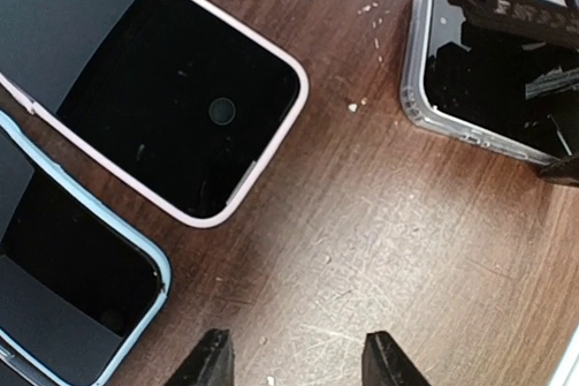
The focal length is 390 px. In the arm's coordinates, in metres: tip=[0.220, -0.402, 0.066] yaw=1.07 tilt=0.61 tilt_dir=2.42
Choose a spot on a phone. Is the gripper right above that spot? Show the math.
Phone: at (170, 91)
Going straight down, the gripper lands at: (277, 304)
Gap right in the image ≈ -0.042 m
Gap up in the image ≈ 0.082 m
Image right, in the arm's axes = (cos(yaw), sin(yaw)) = (cos(1.07), sin(1.07)) = (0.480, 0.877)
Image up, in the arm's axes = (-sin(yaw), cos(yaw)) = (-0.877, 0.480)
Move = gap right × image right + gap up × image up = -0.042 × (0.480, 0.877) + 0.082 × (-0.877, 0.480) = (-0.092, 0.003) m
Goal = tip + move = (0.220, -0.402) + (-0.092, 0.003) = (0.128, -0.399) m
Length of the move = √((-0.092)² + 0.003²) = 0.092 m
Lined up (within 0.02 m)? 0.092 ≥ 0.02, so no
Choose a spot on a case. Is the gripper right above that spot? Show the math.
Case: at (32, 263)
Going straight down, the gripper lands at: (277, 304)
Gap right in the image ≈ -0.099 m
Gap up in the image ≈ 0.013 m
Image right, in the arm's axes = (cos(yaw), sin(yaw)) = (cos(1.07), sin(1.07)) = (0.480, 0.877)
Image up, in the arm's axes = (-sin(yaw), cos(yaw)) = (-0.877, 0.480)
Move = gap right × image right + gap up × image up = -0.099 × (0.480, 0.877) + 0.013 × (-0.877, 0.480) = (-0.059, -0.081) m
Goal = tip + move = (0.220, -0.402) + (-0.059, -0.081) = (0.161, -0.483) m
Length of the move = √((-0.059)² + (-0.081)²) = 0.100 m
Lined up (within 0.02 m)? 0.100 ≥ 0.02, so no
